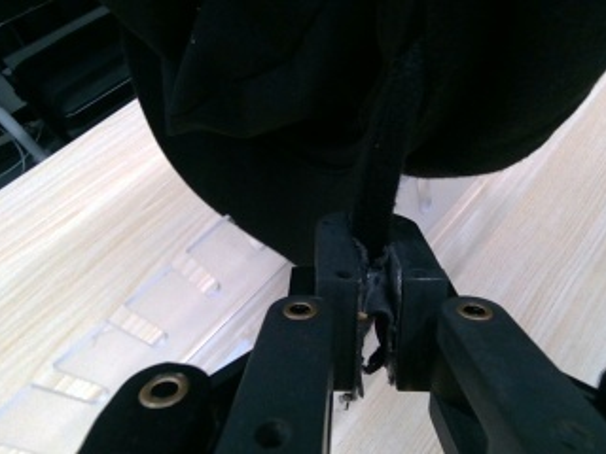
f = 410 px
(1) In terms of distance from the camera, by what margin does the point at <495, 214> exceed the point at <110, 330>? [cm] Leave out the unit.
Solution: 6.0
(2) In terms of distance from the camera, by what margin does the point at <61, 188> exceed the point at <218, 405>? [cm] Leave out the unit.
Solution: 34.5
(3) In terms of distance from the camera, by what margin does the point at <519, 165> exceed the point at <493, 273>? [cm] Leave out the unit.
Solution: 4.6
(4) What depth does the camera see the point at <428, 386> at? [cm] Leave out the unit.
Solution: 8.2
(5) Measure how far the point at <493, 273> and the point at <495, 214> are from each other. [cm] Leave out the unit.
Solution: 4.6
